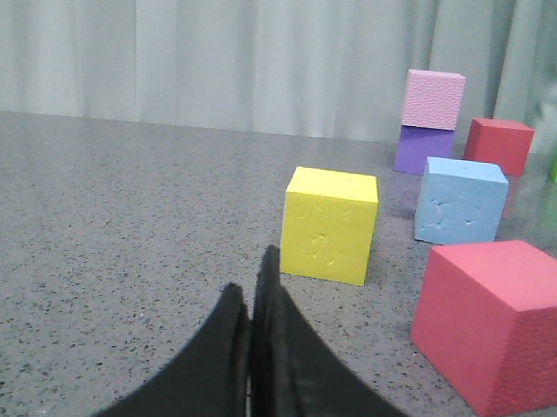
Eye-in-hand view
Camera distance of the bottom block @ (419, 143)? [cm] That's 57.8 cm.
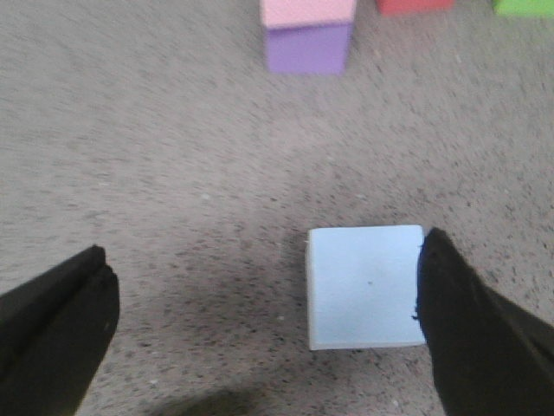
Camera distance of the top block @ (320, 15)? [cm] That's 28.1 cm.
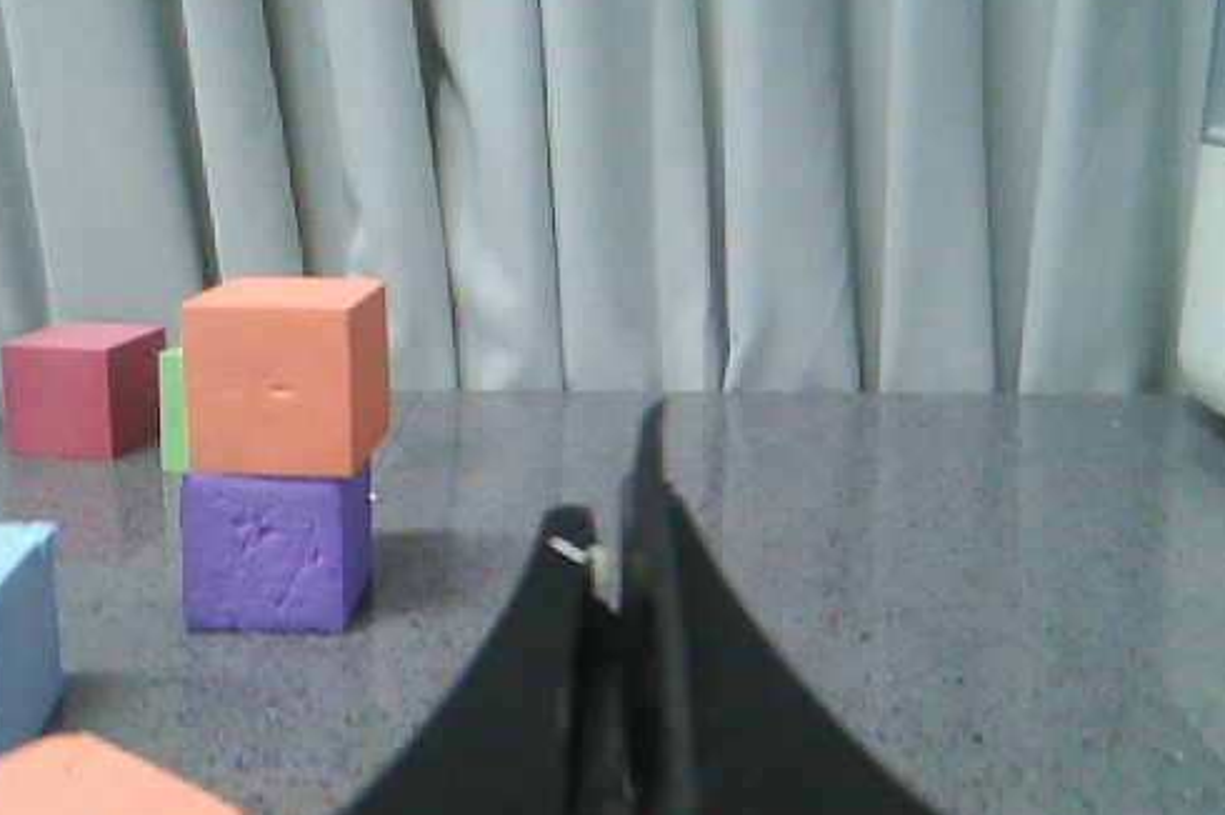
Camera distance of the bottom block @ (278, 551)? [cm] That's 45.0 cm.
